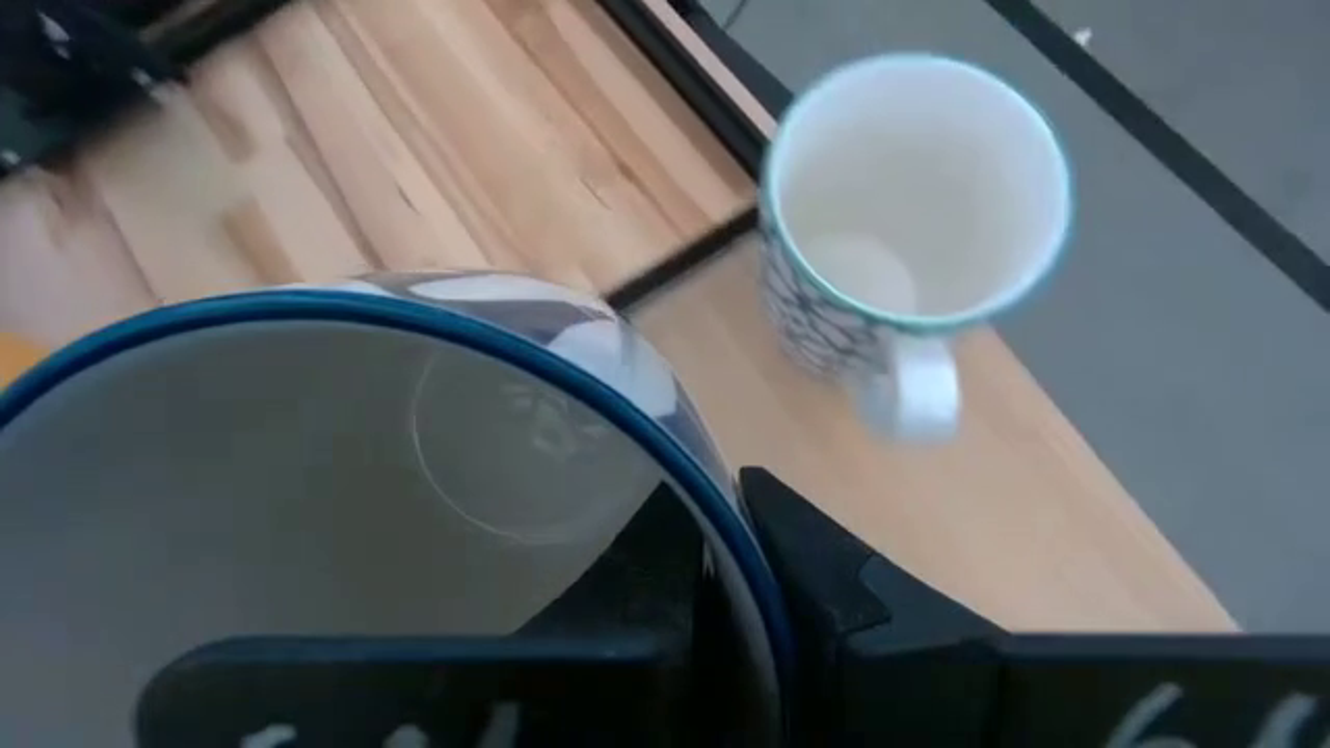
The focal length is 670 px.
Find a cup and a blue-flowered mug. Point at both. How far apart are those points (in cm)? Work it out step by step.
Cup: at (917, 175), depth: about 22.7 cm
Blue-flowered mug: at (358, 456), depth: about 13.1 cm
Gap in the image plane: about 16.9 cm
Depth gap = 22.7 - 13.1 = 9.6 cm
Distance = sqrt(gap in the image plane^2 + depth gap^2) = sqrt(16.9^2 + 9.6^2) = 19.4 cm
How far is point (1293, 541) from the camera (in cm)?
111.1
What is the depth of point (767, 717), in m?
0.079
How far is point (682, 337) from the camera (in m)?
0.444
